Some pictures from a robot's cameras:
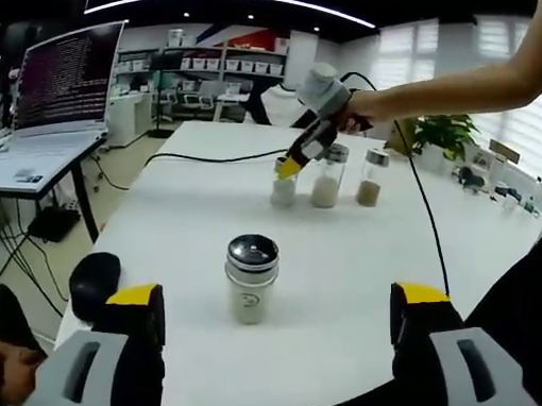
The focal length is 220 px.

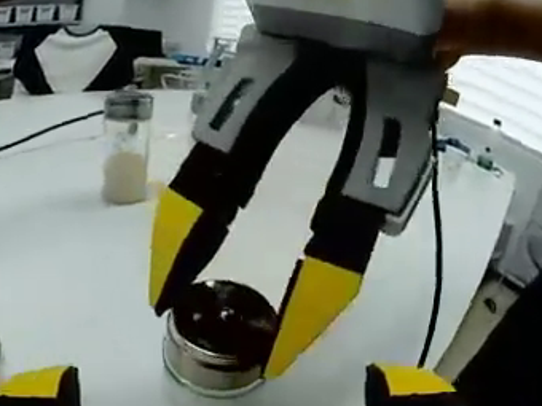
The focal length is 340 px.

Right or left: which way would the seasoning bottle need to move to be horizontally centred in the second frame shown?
right
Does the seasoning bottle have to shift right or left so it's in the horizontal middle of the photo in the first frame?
left
